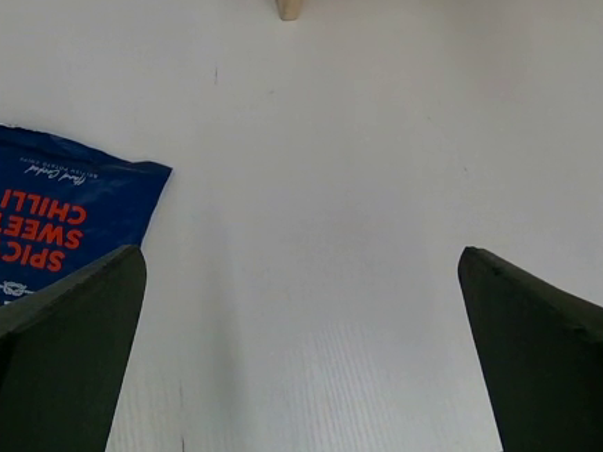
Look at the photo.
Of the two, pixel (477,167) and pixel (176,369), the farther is pixel (477,167).
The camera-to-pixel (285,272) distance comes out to 39.8cm.
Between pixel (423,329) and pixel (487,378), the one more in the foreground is pixel (487,378).
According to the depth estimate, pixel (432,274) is 41.4cm from the camera.
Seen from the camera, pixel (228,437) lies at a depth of 36.2cm.
